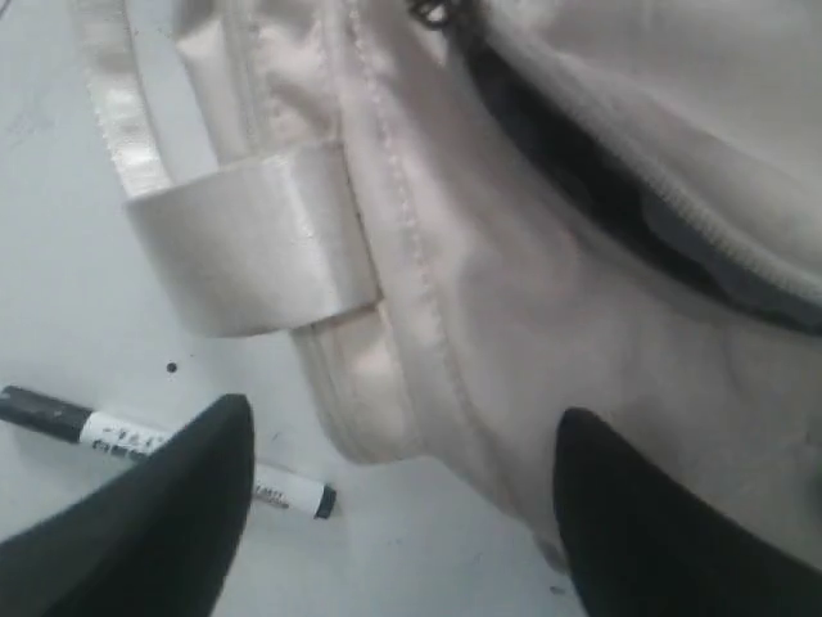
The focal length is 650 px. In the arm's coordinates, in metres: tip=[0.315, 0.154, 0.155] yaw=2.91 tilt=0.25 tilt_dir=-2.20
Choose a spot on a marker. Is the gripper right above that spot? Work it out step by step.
Marker: at (90, 431)
Going straight down, the gripper lands at: (388, 398)
Error right in the image: about -0.106 m
Error up in the image: about -0.044 m
Image right, in the arm's axes = (cos(yaw), sin(yaw)) = (cos(2.91), sin(2.91)) = (-0.973, 0.230)
Image up, in the arm's axes = (-sin(yaw), cos(yaw)) = (-0.230, -0.973)
Move = error right * image right + error up * image up = -0.106 * (-0.973, 0.230) + (-0.044) * (-0.230, -0.973) = (0.113, 0.018) m
New position = tip + move = (0.315, 0.154) + (0.113, 0.018) = (0.428, 0.172) m
Length of the move = sqrt(0.113^2 + 0.018^2) = 0.114 m
Lined up (within 0.02 m)? 0.114 >= 0.02, so no
